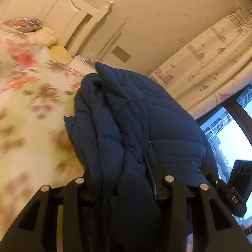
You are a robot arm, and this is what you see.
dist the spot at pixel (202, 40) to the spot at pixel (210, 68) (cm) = 35
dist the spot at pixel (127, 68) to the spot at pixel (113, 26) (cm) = 45
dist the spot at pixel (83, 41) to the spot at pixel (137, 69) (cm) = 59
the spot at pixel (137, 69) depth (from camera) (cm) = 110
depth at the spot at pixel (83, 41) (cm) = 79
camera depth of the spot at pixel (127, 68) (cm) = 108
